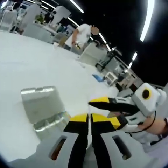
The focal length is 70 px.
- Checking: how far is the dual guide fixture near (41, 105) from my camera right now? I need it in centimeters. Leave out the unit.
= 23.0
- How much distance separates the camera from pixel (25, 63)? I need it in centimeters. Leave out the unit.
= 35.6
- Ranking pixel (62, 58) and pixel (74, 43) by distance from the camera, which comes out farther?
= pixel (74, 43)
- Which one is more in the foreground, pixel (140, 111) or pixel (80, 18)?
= pixel (140, 111)
